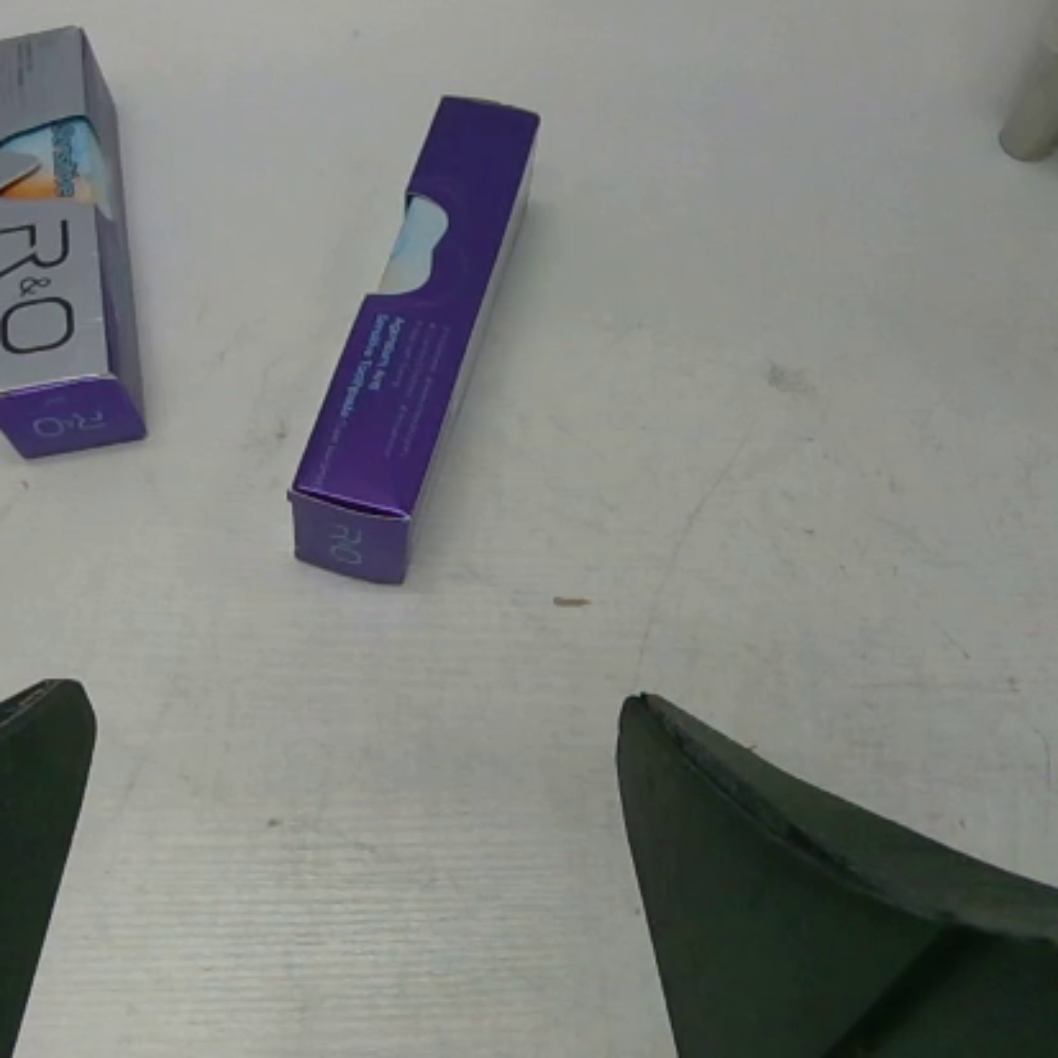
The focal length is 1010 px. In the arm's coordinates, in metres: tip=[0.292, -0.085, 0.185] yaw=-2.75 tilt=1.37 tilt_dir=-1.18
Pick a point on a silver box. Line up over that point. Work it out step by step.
Silver box: pixel (49, 242)
Going straight down, the gripper lands at: (375, 922)
Error right in the picture: about -0.121 m
Error up in the picture: about 0.231 m
Picture right, in the arm's axes = (cos(yaw), sin(yaw)) = (cos(-2.75), sin(-2.75)) = (-0.924, -0.382)
Picture up, in the arm's axes = (-sin(yaw), cos(yaw)) = (0.382, -0.924)
Move = error right * picture right + error up * picture up = -0.121 * (-0.924, -0.382) + 0.231 * (0.382, -0.924) = (0.200, -0.167) m
New position = tip + move = (0.292, -0.085) + (0.200, -0.167) = (0.492, -0.252) m
Distance to move = sqrt(0.200^2 + (-0.167)^2) = 0.261 m
Already lined up (within 0.02 m)? 0.261 >= 0.02, so no
